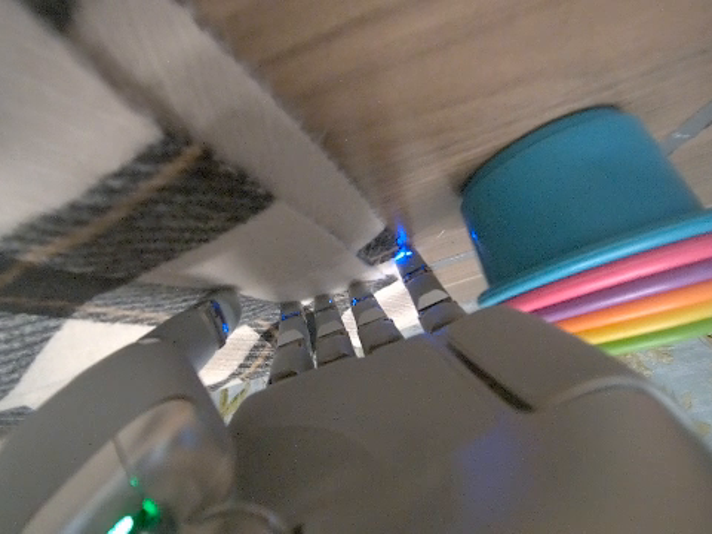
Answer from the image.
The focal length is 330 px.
Tell me if the surface at [643, 298] is farther away than the surface at [301, 131]. Yes or no? Yes
Of the surface at [660, 239] and the surface at [371, 119], which one is farther from the camera? The surface at [660, 239]
From the camera's point of view, which is nearer: the surface at [175, 39] or the surface at [678, 298]? The surface at [175, 39]
Can you tell how far the surface at [324, 104] is from the camera? 7.8cm
Determine the distance from the surface at [175, 39] to the surface at [643, 298]. 13.5cm
From the surface at [371, 119], how far is the surface at [301, 131]? 1.9cm
